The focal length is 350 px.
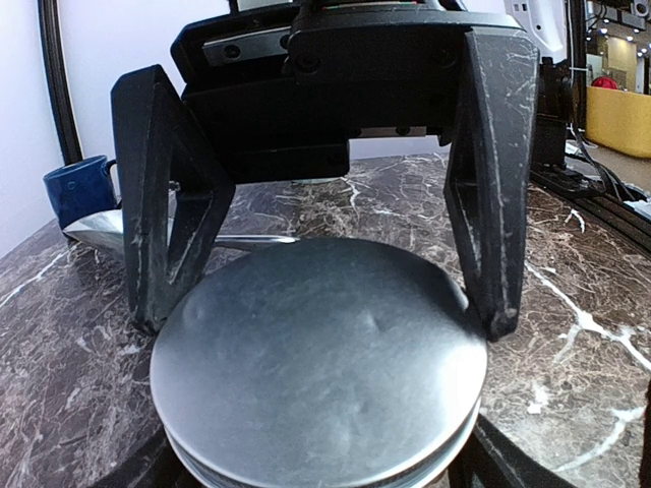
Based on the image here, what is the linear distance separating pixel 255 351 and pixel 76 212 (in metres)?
0.391

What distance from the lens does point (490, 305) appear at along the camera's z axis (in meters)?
0.069

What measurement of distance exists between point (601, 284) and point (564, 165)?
25.2cm

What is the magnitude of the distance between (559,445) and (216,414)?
13.0 cm

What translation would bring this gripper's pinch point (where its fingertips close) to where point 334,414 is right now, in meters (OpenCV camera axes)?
(0.001, -0.022, -0.032)

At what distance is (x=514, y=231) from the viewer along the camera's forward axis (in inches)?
2.61

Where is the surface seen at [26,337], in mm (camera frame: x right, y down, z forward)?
(-220, 69, 194)

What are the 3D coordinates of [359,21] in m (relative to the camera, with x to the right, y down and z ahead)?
(0.011, -0.060, 0.081)

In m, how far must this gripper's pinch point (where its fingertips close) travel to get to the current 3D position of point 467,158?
0.093

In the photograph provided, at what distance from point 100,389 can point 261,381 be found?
0.144 m

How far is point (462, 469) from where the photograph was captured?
3.03 inches

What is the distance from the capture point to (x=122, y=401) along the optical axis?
146mm

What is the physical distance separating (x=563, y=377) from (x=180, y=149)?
187mm

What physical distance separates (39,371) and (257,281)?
187 millimetres

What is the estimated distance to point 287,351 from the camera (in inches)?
2.92

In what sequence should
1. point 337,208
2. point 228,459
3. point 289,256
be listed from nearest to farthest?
point 228,459 < point 289,256 < point 337,208

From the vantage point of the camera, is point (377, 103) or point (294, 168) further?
point (294, 168)

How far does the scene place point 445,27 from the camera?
7.7 cm

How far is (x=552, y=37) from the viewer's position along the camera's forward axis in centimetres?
27.5

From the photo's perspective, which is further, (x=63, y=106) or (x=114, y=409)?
(x=63, y=106)

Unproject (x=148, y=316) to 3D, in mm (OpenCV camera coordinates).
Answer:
(-43, 18, 80)

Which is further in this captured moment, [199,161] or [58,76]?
[58,76]

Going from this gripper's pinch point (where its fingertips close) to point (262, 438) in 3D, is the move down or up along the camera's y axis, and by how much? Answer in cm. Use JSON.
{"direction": "up", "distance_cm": 1.9}

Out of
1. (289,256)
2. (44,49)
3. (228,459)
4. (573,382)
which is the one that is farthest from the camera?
(44,49)

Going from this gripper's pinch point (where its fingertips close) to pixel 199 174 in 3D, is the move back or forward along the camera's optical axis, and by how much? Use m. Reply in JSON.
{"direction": "forward", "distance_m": 0.026}

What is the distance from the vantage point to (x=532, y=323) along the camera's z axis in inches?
6.48

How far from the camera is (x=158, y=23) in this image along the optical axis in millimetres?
479
